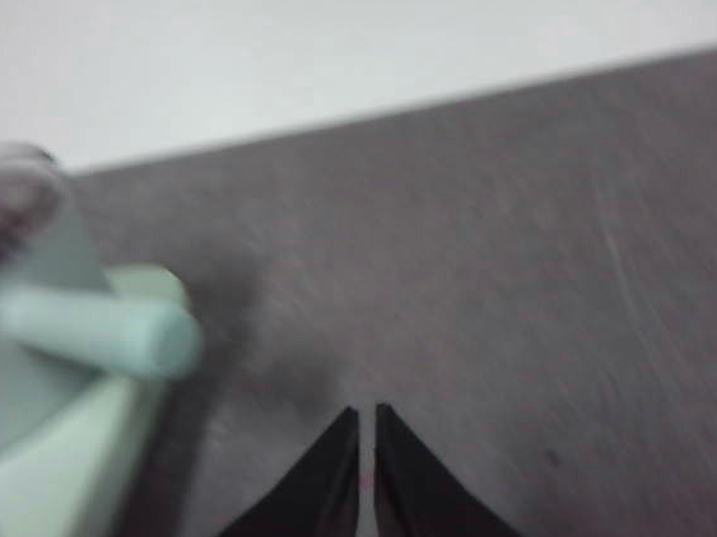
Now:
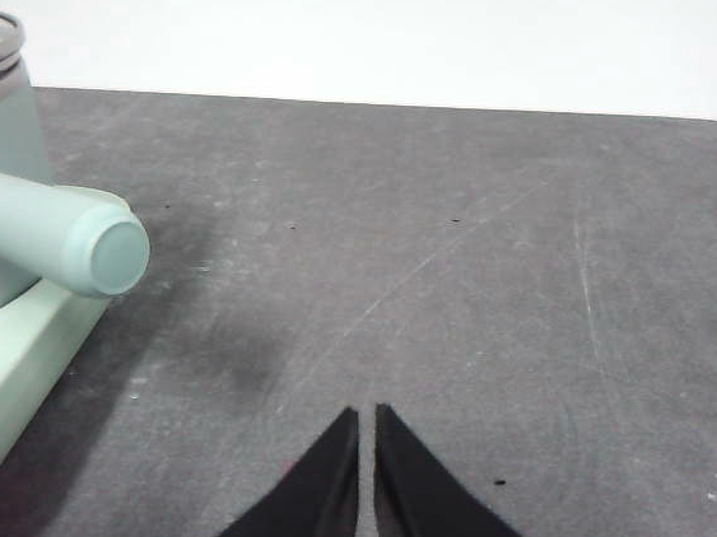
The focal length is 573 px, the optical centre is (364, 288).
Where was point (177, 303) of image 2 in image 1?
[235, 349]
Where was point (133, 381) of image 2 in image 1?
[209, 429]
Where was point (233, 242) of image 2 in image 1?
[275, 282]
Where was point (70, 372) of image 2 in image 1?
[154, 431]
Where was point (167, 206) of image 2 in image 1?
[211, 260]
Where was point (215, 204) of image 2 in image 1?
[253, 248]
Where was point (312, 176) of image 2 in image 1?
[335, 200]
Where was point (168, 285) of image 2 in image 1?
[224, 334]
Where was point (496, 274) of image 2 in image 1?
[522, 257]
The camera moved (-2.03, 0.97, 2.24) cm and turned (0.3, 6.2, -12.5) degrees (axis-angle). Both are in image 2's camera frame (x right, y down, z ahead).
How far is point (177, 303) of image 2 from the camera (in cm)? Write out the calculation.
Match in image 1: (235, 349)
Lens distortion: small
Corrected for the turn = (235, 349) rotated by (-0.3, -6.2, 12.5) degrees = (157, 317)
Shift in x = 157 - 177 = -20 px
Pixels from centre = 157 - 364 = -207 px
Depth = (focal length * move right - pixels from centre * move ahead) / shift = (573 * (-2.03) - (-207) * 2.24) / (-20) = (-1163.19 - (-463.68)) / (-20) = -699.51 / (-20) = 35.0 cm
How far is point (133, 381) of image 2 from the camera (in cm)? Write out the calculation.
Match in image 1: (209, 429)
Lens distortion: small
Corrected for the turn = (209, 429) rotated by (-0.3, -6.2, 12.5) degrees = (112, 392)
Shift in x = 112 - 133 = -21 px
Pixels from centre = 112 - 364 = -252 px
Depth = (focal length * move right - pixels from centre * move ahead) / shift = (573 * (-2.03) - (-252) * 2.24) / (-21) = (-1163.19 - (-564.48)) / (-21) = -598.71 / (-21) = 28.5 cm
